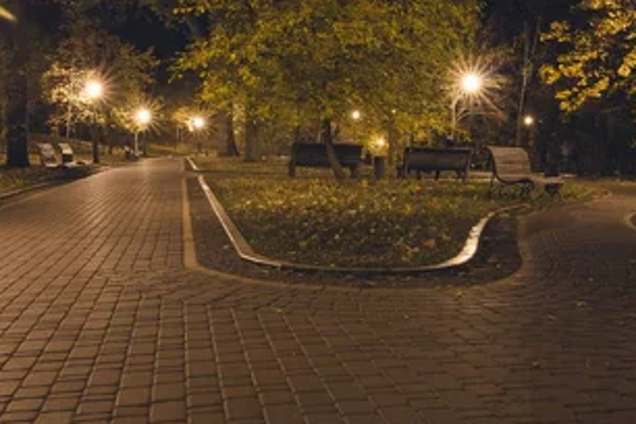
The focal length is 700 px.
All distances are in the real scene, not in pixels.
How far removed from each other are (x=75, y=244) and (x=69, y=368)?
217 inches

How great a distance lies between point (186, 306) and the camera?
6.65 meters

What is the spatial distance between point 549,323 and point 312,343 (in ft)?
7.13

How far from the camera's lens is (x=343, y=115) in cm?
1874

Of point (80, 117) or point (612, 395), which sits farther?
point (80, 117)

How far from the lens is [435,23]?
57.1 ft

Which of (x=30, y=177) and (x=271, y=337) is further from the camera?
(x=30, y=177)

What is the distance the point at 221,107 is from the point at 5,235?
9.88m

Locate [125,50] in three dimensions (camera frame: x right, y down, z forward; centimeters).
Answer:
(-1029, -862, 3613)

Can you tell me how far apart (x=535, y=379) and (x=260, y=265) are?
13.3 feet

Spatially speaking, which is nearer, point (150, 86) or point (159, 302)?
point (159, 302)

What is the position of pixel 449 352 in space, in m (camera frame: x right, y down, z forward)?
(0.98, 1.05, 5.45)

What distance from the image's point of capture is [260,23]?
56.1 ft

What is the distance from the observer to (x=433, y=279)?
7.87 m

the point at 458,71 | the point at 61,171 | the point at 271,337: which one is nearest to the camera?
the point at 271,337

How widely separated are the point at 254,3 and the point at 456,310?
43.9 ft

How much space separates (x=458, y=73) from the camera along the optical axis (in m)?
32.8

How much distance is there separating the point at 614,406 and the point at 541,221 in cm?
857

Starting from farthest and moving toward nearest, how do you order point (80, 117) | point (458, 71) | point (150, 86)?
point (150, 86)
point (80, 117)
point (458, 71)

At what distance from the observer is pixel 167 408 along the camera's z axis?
4264 mm

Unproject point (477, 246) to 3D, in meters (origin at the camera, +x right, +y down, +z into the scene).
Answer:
(2.07, 0.43, 9.40)

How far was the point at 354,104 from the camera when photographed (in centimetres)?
1877

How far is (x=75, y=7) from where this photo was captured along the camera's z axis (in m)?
31.1
